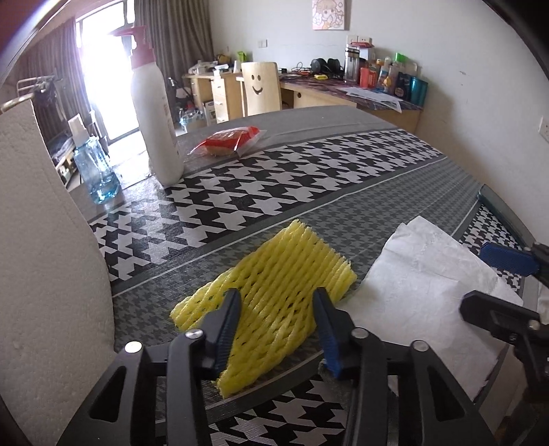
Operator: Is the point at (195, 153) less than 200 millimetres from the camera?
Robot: No
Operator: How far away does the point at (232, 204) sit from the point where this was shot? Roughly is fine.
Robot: 198 millimetres
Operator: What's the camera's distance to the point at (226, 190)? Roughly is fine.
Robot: 214 millimetres
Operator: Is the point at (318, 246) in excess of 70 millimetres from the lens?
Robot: Yes
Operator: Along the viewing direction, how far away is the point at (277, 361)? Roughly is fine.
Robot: 95 millimetres
